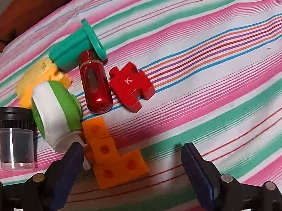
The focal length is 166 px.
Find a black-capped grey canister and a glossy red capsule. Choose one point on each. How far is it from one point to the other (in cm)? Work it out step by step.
Black-capped grey canister: pixel (16, 140), depth ≈ 13.3 cm
Glossy red capsule: pixel (95, 86), depth ≈ 15.0 cm
Difference across the image ≈ 9.9 cm
Depth difference = 15.0 - 13.3 = 1.7 cm
Straight-line distance = √(difference across the image² + depth difference²) = √(9.9² + 1.7²) = 10.0 cm
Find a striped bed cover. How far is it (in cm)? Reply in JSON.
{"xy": [216, 72], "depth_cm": 14.3}
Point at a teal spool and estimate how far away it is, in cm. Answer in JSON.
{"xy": [79, 45], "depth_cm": 17.1}
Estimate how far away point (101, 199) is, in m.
0.127
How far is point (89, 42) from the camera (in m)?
0.171
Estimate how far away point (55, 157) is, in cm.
15.4
